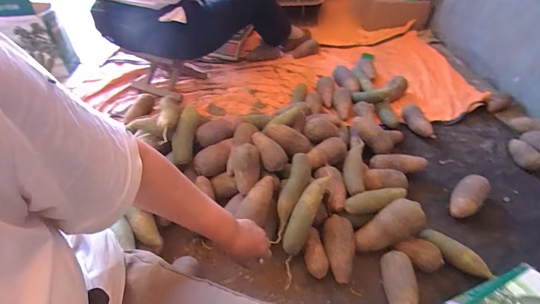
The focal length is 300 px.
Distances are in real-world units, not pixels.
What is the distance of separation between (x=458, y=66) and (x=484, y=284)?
1.033 meters

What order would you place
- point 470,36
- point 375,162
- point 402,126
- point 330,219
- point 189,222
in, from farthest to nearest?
1. point 470,36
2. point 402,126
3. point 375,162
4. point 330,219
5. point 189,222

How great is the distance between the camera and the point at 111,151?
0.892ft

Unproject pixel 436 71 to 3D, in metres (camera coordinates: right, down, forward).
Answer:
(0.754, -0.364, 1.357)

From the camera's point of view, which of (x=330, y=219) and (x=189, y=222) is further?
(x=330, y=219)

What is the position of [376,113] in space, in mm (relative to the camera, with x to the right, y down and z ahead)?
(405, -147, 1142)

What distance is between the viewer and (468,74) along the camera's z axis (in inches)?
51.08

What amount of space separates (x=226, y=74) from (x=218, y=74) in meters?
0.034

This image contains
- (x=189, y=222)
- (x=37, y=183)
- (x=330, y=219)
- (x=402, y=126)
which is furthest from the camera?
(x=402, y=126)

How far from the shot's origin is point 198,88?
1.231 metres

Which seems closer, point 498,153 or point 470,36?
point 498,153

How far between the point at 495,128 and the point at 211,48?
1.091 meters

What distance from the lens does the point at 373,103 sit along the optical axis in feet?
3.728

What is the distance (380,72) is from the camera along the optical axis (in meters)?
1.368

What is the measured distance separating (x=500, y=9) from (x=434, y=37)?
1.269ft

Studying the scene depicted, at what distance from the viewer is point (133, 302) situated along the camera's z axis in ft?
1.074

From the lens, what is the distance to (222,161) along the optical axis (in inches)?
33.65

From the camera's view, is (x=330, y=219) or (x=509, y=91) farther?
(x=509, y=91)

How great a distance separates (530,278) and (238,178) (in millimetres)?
664

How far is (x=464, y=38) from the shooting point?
4.452 feet

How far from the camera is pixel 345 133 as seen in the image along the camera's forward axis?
1035mm

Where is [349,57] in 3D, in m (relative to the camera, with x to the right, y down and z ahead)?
(0.398, -0.474, 1.505)

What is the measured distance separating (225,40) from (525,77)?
3.714 feet
